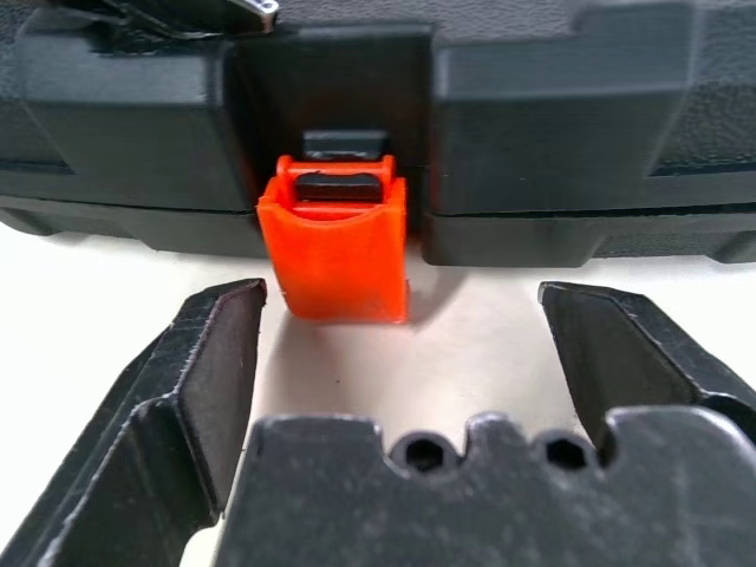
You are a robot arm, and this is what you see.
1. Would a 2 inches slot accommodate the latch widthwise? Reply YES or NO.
YES.
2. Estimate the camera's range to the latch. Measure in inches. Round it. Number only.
3
